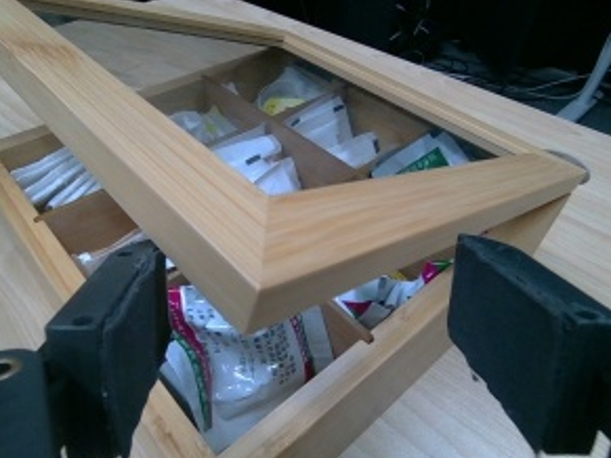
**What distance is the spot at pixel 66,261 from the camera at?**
18.4 cm.

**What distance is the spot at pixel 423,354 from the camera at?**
20.8 cm.

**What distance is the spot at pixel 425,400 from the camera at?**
23.4 cm.

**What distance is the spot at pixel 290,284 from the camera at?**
8.3 cm.

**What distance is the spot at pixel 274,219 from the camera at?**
9.7 cm.

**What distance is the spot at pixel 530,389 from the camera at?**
7.5 cm.

